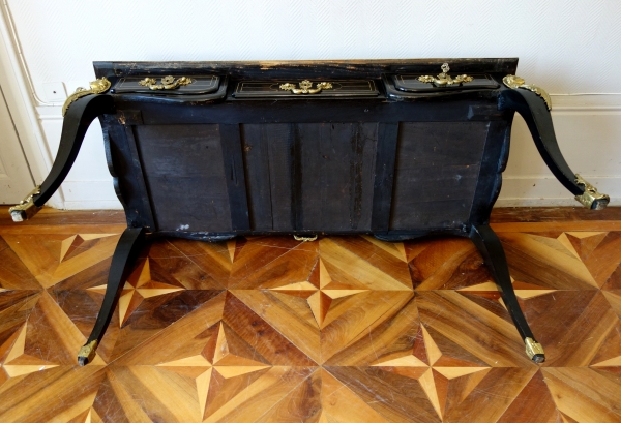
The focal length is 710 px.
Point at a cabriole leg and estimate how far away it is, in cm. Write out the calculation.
Location: (113, 288)
Edge pixels: (83, 365), (137, 228)
Apparent size = √((137 - 83)² + (365 - 228)²) = 147 px
True size ≈ 42.4 cm
Depth = focal length × true size / apparent size = 710 × 42.4 / 147 = 204.8 cm
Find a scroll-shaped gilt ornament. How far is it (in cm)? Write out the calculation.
Location: (533, 88)
Edge pixels: (505, 77), (551, 100)
Apparent size = √((551 - 505)² + (100 - 77)²) = 51 px
True size ≈ 14.1 cm
Depth = focal length × true size / apparent size = 710 × 14.1 / 51 = 196.3 cm
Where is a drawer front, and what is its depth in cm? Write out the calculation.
Location: (305, 89)
Edge pixels: (235, 89), (377, 89)
Apparent size = 377 - 235 = 142 px
True size ≈ 39.1 cm
Depth = focal length × true size / apparent size = 710 × 39.1 / 142 = 195.5 cm
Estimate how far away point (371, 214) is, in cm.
215.5
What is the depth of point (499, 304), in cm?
204.1
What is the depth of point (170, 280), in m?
2.133
